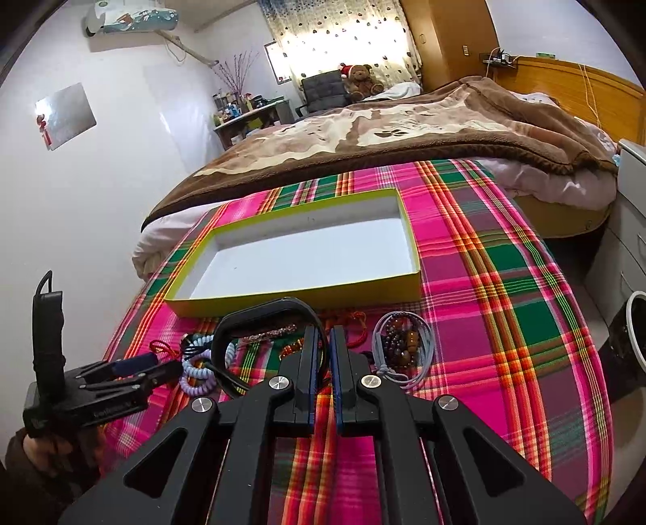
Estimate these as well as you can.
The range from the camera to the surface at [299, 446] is 138 mm.
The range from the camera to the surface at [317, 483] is 114 mm.
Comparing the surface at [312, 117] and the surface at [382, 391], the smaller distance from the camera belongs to the surface at [382, 391].
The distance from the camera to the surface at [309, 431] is 65 mm.
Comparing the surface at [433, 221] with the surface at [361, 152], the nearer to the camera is the surface at [433, 221].
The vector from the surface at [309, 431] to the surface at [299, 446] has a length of 101 mm.
